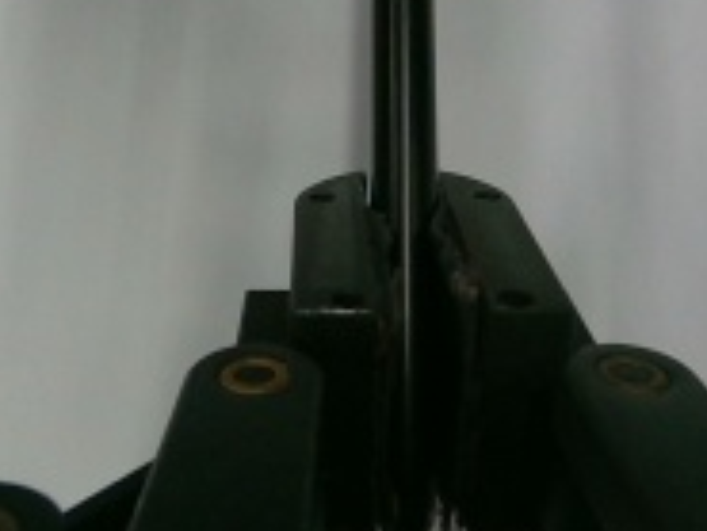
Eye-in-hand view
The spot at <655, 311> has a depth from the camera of 14.0 cm.
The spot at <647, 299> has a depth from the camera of 14.1 cm.
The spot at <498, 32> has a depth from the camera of 15.5 cm.
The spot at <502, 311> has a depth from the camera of 7.5 cm.
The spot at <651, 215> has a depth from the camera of 14.2 cm.
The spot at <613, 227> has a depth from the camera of 14.4 cm.
